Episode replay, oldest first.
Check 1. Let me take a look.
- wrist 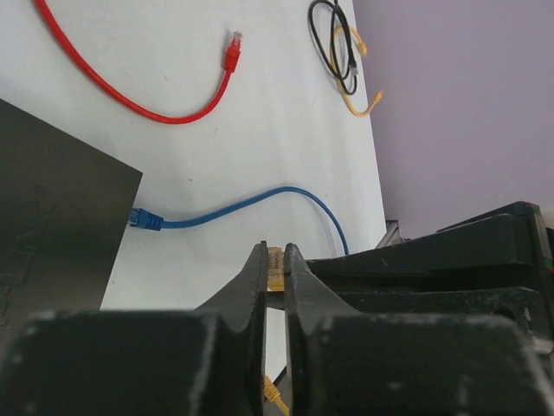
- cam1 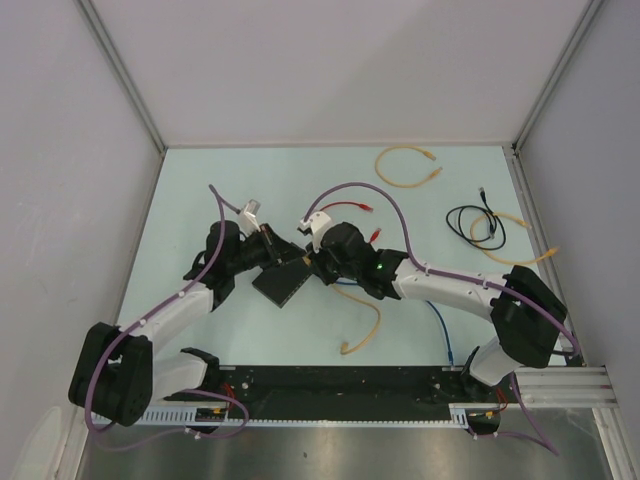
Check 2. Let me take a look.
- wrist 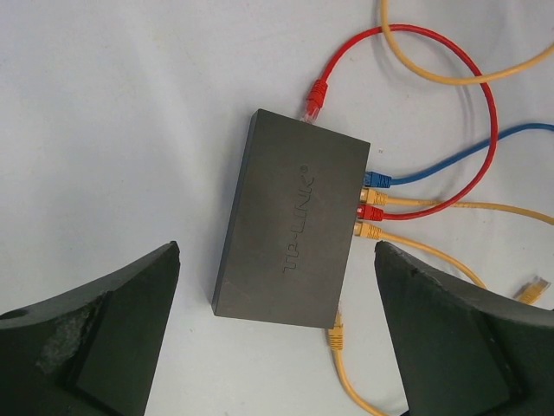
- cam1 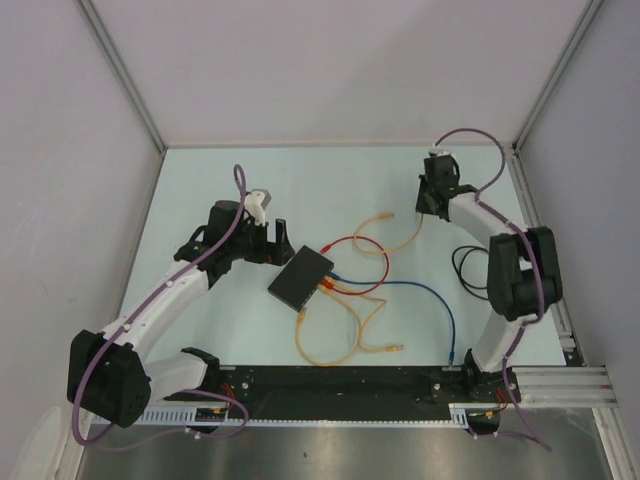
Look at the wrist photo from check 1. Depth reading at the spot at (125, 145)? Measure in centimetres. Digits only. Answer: 24.8
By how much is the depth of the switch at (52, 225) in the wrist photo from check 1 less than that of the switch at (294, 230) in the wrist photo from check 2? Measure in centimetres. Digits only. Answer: 7.8
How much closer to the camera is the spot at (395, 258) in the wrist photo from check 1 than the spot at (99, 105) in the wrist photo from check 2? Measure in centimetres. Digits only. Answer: 7.4
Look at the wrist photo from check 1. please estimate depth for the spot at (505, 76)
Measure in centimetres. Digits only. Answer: 63.4
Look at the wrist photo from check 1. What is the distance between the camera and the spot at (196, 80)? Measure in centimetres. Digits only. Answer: 30.8
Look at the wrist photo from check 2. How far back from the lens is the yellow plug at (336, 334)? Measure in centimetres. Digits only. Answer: 29.2
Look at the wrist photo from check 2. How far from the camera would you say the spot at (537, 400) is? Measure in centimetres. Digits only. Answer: 6.1
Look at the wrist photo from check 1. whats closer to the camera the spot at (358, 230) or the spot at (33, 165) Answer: spot at (33, 165)
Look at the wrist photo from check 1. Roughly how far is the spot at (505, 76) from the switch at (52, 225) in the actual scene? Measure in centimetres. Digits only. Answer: 75.9
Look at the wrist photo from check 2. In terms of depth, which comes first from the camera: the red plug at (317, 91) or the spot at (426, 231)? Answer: red plug at (317, 91)
